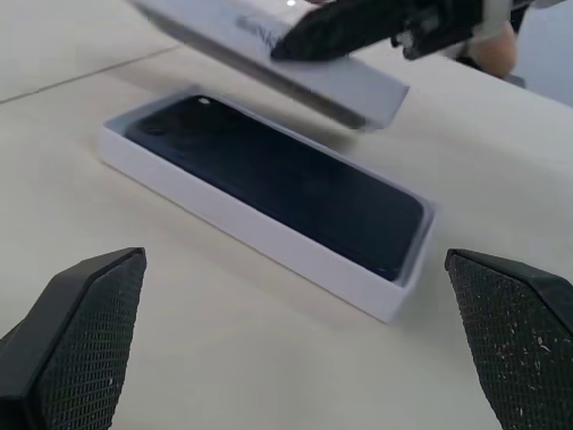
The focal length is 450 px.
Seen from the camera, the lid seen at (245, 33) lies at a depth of 23 cm.
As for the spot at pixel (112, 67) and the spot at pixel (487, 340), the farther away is the spot at pixel (112, 67).
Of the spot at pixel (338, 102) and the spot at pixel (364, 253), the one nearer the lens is the spot at pixel (364, 253).
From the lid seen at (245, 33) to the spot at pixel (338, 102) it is 6 cm.
